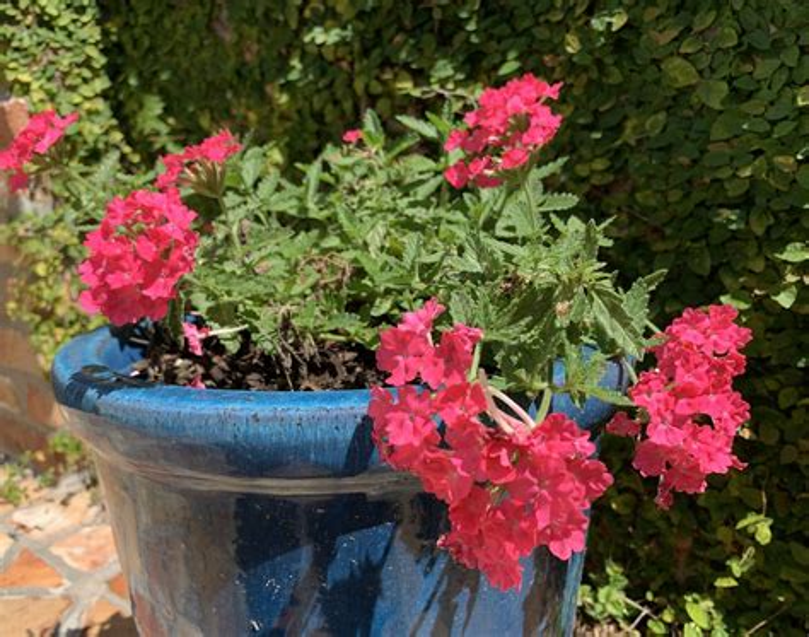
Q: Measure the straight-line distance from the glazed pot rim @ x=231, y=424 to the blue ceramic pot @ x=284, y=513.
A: 7.3cm
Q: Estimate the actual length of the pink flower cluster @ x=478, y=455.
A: 16.9cm
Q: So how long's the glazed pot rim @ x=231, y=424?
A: 34.9cm
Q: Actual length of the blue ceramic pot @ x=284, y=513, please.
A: 35.4cm
